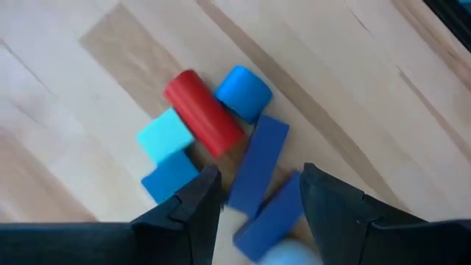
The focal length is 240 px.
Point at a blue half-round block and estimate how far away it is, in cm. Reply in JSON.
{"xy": [244, 94], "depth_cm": 17.1}
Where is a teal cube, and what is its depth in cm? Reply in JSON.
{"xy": [164, 138], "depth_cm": 17.1}
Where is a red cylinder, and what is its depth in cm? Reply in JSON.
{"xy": [211, 124], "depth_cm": 16.2}
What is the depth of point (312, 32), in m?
0.19
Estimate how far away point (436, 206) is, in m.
0.20
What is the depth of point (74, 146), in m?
0.19
